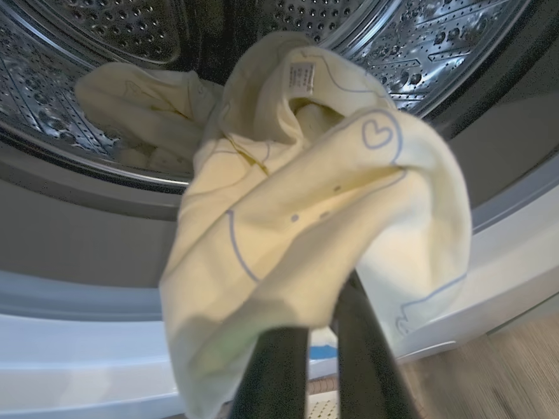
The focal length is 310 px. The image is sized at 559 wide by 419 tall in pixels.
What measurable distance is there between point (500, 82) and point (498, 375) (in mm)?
542

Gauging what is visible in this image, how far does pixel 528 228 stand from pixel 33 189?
0.278 metres

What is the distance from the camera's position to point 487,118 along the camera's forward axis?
0.151 meters

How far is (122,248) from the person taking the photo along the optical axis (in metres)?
0.181

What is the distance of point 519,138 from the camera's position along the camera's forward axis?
135 mm

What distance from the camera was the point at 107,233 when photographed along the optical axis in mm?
183

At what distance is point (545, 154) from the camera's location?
12.4 cm

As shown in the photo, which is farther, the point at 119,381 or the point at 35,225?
the point at 119,381

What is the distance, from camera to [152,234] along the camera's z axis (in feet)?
0.633

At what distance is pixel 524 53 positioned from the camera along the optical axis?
130 millimetres

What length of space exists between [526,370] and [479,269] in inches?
18.41

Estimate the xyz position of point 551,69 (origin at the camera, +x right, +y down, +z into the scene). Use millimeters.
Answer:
(122, -63, 120)

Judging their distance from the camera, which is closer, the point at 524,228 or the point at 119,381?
the point at 524,228

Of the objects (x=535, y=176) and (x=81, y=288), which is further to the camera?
(x=81, y=288)

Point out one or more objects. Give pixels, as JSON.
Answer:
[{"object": "pale yellow garment", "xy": [312, 198]}, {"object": "steel drum", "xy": [108, 14]}]

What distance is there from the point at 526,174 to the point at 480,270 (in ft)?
0.307

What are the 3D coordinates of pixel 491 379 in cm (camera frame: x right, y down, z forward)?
(34.6, 28.3, 47.1)

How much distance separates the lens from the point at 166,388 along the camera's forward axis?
226 millimetres
